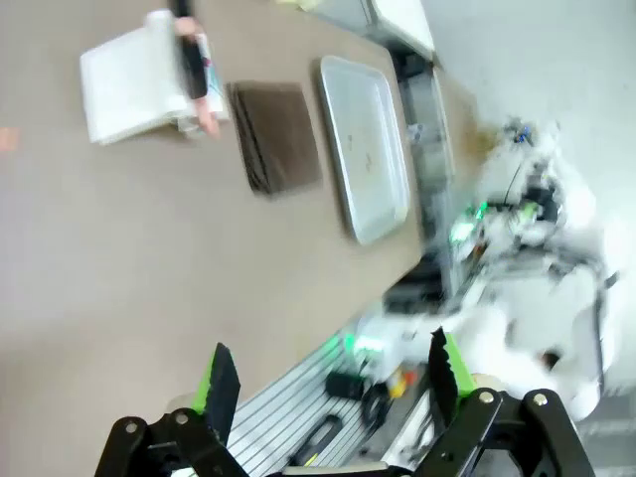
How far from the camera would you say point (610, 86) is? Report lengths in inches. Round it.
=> Roughly 85 in
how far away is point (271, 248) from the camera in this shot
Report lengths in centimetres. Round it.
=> Roughly 52 cm
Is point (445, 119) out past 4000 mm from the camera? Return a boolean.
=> False
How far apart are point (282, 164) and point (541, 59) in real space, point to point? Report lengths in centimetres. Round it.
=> Roughly 324 cm
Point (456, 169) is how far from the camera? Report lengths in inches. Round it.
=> Roughly 80 in
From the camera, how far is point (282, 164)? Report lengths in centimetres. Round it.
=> Roughly 53 cm
